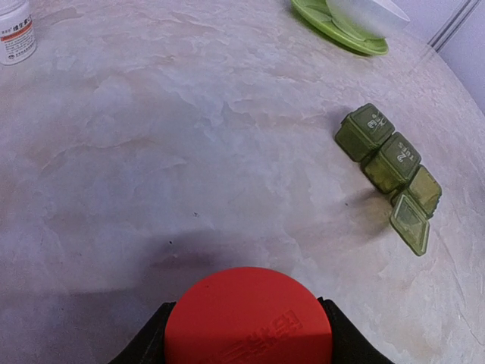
> Horizontally, is the bowl at pixel (366, 19) to the left or right of the gripper in the frame?
[A] right
[B] left
A
> Is it at most 50 mm in a straight line from the gripper's fingertips to the red cap at pixel (243, 315)?
[A] Yes
[B] No
A
> If the red cap at pixel (243, 315) stays put, does the bowl at pixel (366, 19) need a nudge closer to the camera or farther from the camera to meet it?
[A] farther
[B] closer
B
> Direction in the image for moving the red cap at pixel (243, 315) to the bowl at pixel (366, 19)? Pick up or down.
[A] down
[B] up
B
